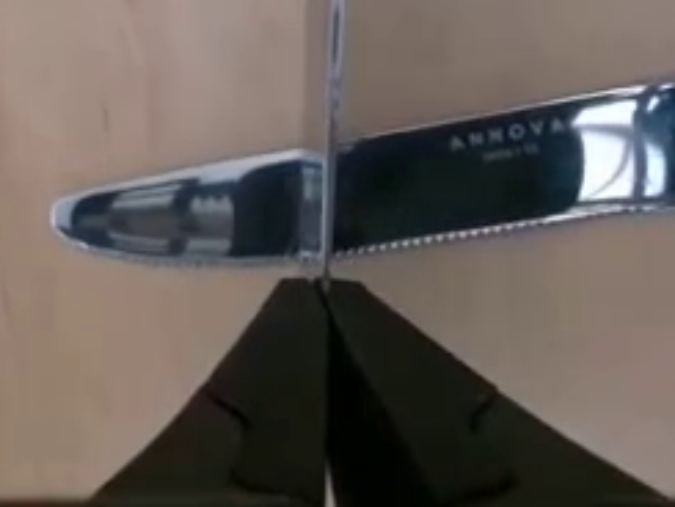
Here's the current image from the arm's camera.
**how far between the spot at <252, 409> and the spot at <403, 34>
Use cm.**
Close to 5.3 cm.

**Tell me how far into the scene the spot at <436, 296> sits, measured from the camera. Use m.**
Estimated at 0.114 m.

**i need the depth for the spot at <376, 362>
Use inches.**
3.3 in from the camera.

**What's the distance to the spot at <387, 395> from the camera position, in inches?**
Maybe 3.0 in.

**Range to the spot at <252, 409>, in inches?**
The camera is 2.9 in from the spot at <252, 409>.

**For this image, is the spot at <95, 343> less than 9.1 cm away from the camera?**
no

